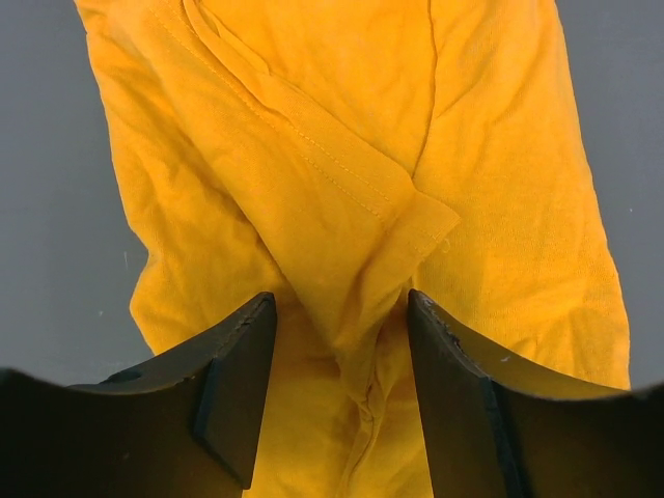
nearest pick (the spot at pixel <232, 451>, the spot at pixel <273, 266>): spot at pixel <232, 451>
distance from camera to the spot at pixel <306, 336> (m): 0.150
the spot at pixel <6, 283> depth value (m): 0.158
closer one (the spot at pixel <639, 144>, the spot at pixel <286, 260>): spot at pixel <286, 260>
